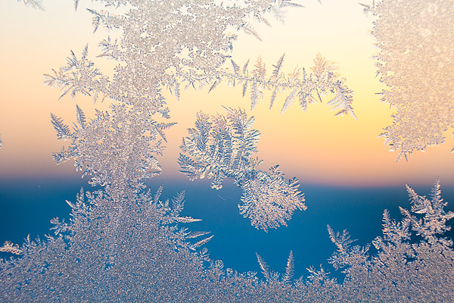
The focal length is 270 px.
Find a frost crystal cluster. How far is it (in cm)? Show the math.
Location: (240, 165)
Edges: (196, 124), (290, 218)
Size in the image = sqrt((290 - 196)^2 + (218 - 124)^2) = 133 px
Real size ≈ 4.3 cm
Depth = focal length * real size / size in the image = 270 * 4.3 / 133 = 8.7 cm
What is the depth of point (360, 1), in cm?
9.1
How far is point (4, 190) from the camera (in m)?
0.094
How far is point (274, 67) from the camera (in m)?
0.088
